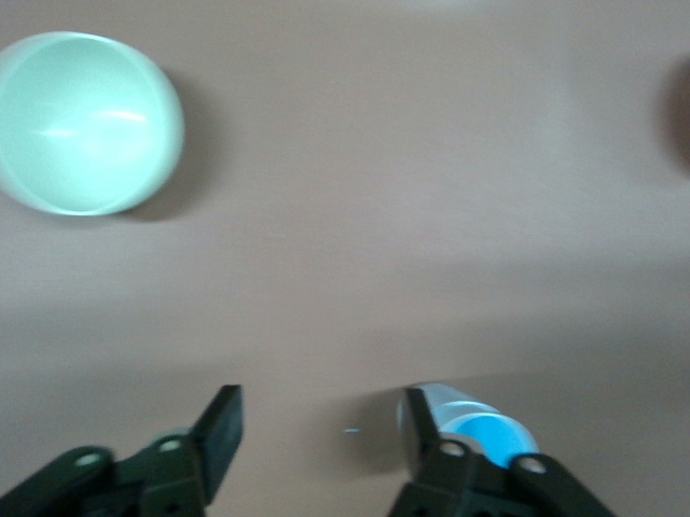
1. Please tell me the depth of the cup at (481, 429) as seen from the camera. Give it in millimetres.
316 millimetres.
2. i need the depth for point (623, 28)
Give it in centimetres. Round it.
41 centimetres.
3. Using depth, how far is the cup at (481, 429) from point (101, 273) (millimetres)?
340 millimetres.
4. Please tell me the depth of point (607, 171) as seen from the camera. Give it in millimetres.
409 millimetres.
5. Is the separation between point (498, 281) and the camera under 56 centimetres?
Yep.
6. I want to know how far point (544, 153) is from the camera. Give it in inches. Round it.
16 inches.
